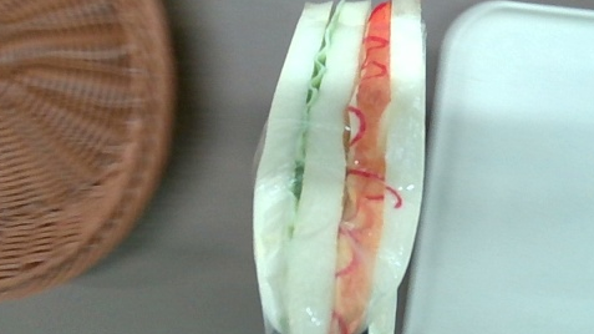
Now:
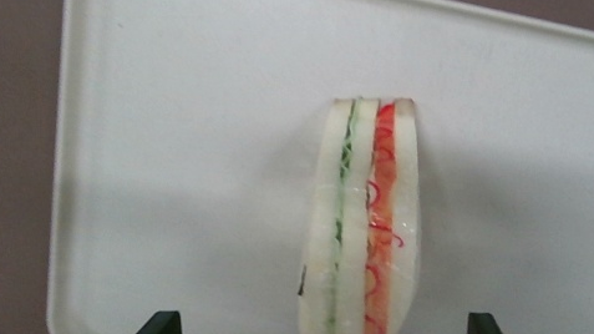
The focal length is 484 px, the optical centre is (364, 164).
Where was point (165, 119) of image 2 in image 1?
[512, 156]
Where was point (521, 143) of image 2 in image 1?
out of view
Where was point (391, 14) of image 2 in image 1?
out of view
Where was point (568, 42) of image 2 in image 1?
out of view
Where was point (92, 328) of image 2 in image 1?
out of view
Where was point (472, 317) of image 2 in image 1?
on the gripper
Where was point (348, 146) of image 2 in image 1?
moved
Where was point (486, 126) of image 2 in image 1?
out of view
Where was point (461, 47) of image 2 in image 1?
out of view
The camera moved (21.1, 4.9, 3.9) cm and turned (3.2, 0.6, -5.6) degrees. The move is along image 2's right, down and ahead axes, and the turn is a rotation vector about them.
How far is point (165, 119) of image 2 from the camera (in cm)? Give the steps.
Match in image 1: (512, 156)
Lens distortion: small
With the camera's turn undone = (512, 156) rotated by (-3.2, -0.6, 5.6) degrees = (505, 197)
Shift in x = 505 - 165 = 340 px
Pixels from centre = 505 - 364 = 141 px
Depth = (focal length * move right - pixels from centre * move ahead) / shift = (484 * 21.1 - 141 * 3.9) / 340 = (10212.4 - 549.9) / 340 = 9662.5 / 340 = 28.4 cm
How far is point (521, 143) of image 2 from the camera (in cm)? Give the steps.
Match in image 1: out of view, so can't triangulate
Depth by eye ~ 28.0 cm
